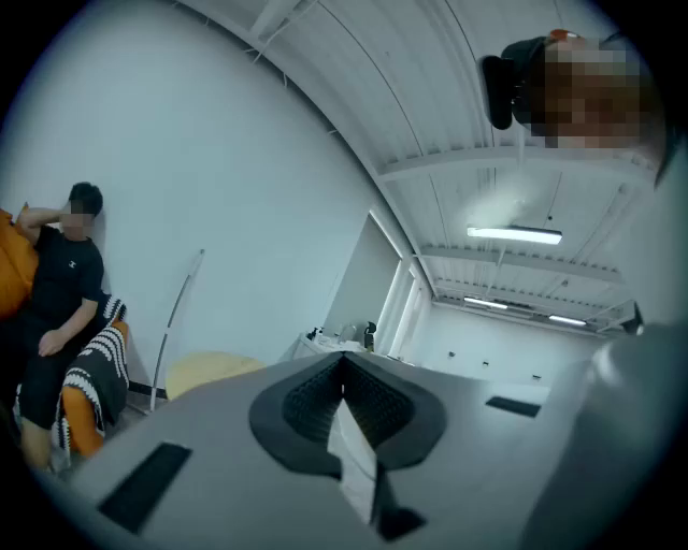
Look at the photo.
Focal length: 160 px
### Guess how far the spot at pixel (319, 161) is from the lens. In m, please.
The depth is 1.26 m.

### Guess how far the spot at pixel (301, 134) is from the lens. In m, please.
The depth is 1.08 m.

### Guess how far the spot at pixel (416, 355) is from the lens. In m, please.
The depth is 3.83 m.

